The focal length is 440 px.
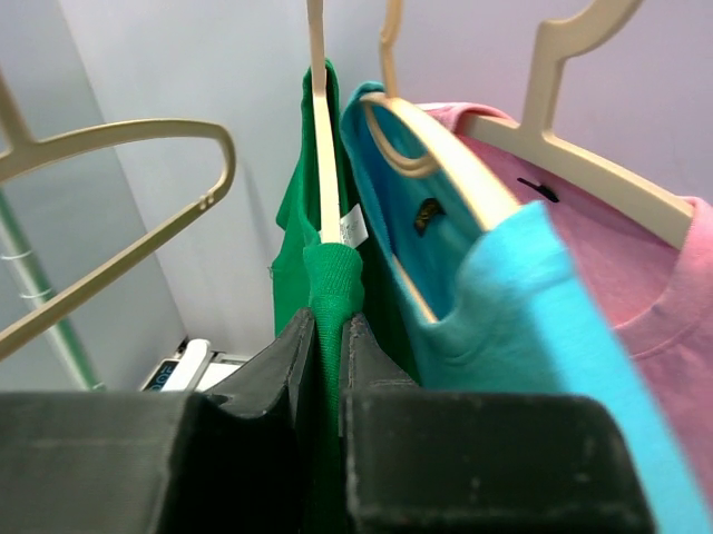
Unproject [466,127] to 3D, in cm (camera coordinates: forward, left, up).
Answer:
(26.4, -7.1, 8.7)

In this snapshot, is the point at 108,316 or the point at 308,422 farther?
the point at 108,316

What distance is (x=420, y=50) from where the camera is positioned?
40.1 centimetres

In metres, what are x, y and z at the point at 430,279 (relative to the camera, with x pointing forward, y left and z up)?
(0.229, -0.043, -0.004)

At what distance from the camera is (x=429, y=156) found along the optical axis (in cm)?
19.7

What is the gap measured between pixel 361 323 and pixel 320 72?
0.14 m

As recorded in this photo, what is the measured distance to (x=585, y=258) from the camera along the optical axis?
0.23 meters

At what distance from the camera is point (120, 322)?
55.4 centimetres

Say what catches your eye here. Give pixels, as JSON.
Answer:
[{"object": "beige hanger", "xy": [322, 145]}]

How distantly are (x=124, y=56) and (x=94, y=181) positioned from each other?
142 millimetres

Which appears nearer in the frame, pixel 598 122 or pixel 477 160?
pixel 477 160

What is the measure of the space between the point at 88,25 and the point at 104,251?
24.2cm

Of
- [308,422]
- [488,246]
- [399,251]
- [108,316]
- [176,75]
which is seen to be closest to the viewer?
[308,422]

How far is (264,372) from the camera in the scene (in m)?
0.09

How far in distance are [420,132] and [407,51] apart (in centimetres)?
26.7

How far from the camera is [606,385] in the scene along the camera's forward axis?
10.9 cm

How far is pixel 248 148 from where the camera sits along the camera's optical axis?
48.9 cm

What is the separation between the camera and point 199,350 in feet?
1.98
